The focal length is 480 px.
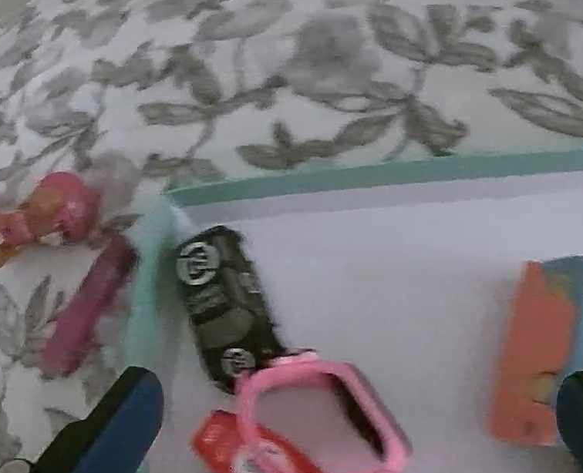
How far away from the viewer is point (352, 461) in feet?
0.545

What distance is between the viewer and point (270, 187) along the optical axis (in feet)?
0.668

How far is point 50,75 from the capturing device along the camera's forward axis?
0.346 metres

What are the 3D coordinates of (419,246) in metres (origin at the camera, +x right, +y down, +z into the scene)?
(0.054, 0.004, 0.195)

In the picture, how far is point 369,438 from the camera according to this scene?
0.505 feet

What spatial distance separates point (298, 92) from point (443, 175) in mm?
104

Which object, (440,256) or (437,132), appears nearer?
(440,256)

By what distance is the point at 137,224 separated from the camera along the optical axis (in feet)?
0.812

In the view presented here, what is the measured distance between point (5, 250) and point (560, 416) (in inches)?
10.91

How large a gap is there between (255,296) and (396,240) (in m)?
0.064

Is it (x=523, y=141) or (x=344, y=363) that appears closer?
(x=344, y=363)

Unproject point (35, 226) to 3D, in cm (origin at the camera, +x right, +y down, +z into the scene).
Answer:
(-14.1, -0.5, 23.4)

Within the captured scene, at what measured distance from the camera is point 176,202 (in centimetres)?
21.3

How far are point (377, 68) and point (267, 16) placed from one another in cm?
9.5

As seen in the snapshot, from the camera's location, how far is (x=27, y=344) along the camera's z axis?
238 mm

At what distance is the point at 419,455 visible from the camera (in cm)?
16.0

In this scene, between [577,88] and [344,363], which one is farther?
[577,88]

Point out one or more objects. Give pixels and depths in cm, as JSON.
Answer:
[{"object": "red packet", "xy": [224, 449], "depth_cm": 16.1}, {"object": "pink watch", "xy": [325, 430], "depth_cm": 17.4}, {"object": "black packet", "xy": [224, 306], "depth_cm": 17.9}]
